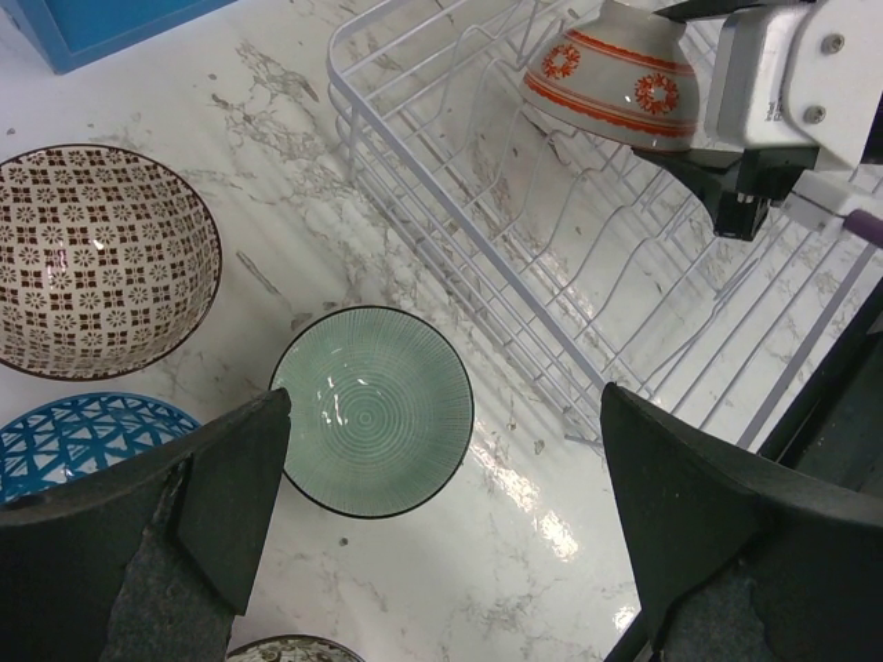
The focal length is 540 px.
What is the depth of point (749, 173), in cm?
18.3
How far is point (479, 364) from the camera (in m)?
0.376
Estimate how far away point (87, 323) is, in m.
0.290
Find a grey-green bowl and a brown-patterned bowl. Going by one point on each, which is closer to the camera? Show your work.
Grey-green bowl: at (370, 411), depth ≈ 33.3 cm
Brown-patterned bowl: at (98, 259), depth ≈ 29.9 cm
Depths: 29.9 < 33.3
Answer: brown-patterned bowl
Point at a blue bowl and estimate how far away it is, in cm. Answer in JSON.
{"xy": [69, 435], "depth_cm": 26.4}
